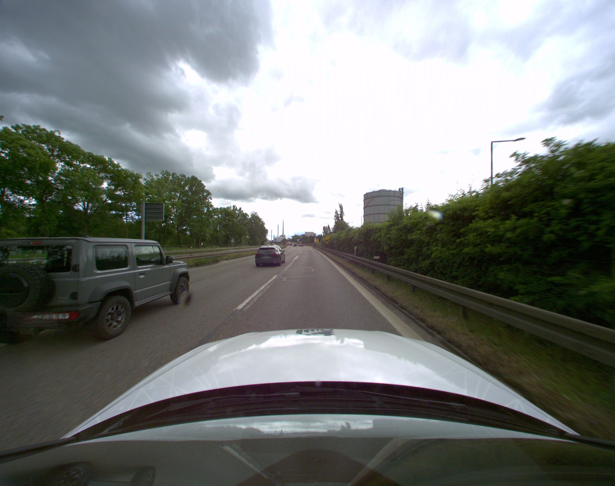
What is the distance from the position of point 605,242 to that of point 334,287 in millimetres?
6117

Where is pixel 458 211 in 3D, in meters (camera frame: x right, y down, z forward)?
(3.22, -0.64, 5.03)

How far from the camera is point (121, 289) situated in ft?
13.5

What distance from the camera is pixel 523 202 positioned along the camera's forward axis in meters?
3.61

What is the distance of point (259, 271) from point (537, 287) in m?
11.4

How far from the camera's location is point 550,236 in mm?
3261

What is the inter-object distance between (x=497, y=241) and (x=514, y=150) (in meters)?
1.52

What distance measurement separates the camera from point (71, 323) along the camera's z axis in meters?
3.11

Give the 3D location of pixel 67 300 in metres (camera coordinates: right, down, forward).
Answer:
(-3.21, 0.76, 3.02)

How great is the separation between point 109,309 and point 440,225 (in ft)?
22.3

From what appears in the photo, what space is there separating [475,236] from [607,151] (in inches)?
74.5

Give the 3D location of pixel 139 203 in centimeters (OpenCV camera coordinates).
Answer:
(-2607, -566, 3485)

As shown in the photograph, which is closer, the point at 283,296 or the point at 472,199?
the point at 472,199

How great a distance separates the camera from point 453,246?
500 centimetres

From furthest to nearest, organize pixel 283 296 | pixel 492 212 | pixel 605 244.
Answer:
pixel 283 296, pixel 492 212, pixel 605 244

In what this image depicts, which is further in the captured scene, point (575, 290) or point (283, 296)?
point (283, 296)

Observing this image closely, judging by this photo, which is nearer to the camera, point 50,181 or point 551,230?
point 551,230

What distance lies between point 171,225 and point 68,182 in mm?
20739

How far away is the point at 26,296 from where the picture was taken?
2670 mm

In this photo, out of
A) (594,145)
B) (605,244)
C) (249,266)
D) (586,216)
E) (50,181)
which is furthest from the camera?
(50,181)

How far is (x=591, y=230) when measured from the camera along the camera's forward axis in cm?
268

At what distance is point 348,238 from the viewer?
19.8 metres

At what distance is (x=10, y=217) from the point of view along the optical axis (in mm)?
21892
